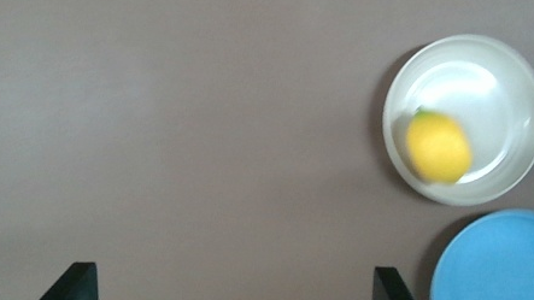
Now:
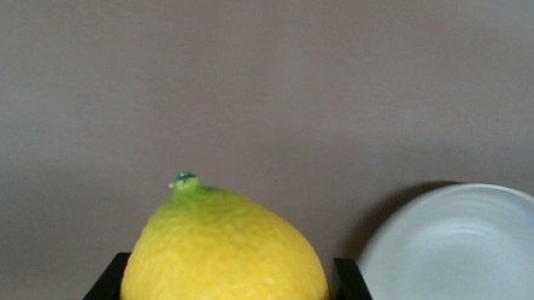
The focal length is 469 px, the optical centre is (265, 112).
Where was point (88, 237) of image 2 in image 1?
[209, 117]
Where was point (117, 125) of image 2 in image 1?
[213, 43]
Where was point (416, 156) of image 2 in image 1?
[409, 30]
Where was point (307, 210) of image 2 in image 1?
[344, 77]
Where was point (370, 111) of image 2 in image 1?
[374, 6]
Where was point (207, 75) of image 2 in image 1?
[264, 1]
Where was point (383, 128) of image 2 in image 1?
[384, 15]
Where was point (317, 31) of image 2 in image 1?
out of view
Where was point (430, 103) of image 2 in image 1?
out of view
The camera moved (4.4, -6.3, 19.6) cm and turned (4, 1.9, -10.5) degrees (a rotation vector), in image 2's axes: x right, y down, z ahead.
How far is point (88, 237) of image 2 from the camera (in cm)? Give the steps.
Same point in image 1: (209, 117)
Lens distortion: small
With the camera's turn undone = (209, 117) rotated by (-4, -1.9, 10.5) degrees = (190, 138)
Shift in x = 190 - 88 = 102 px
Pixels from centre = 190 - 265 = -75 px
Depth = (focal length · move right - pixels from centre · move ahead) / shift = (469 · 4.4 - (-75) · 19.6) / 102 = (2063.6 - (-1470)) / 102 = 3533.6 / 102 = 34.6 cm
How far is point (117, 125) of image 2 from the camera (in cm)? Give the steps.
Same point in image 1: (213, 43)
Lens distortion: small
With the camera's turn undone = (213, 43) rotated by (-4, -1.9, 10.5) degrees = (208, 66)
Shift in x = 208 - 117 = 91 px
Pixels from centre = 208 - 265 = -57 px
Depth = (focal length · move right - pixels from centre · move ahead) / shift = (469 · 4.4 - (-57) · 19.6) / 91 = (2063.6 - (-1117.2)) / 91 = 3180.8 / 91 = 35.0 cm
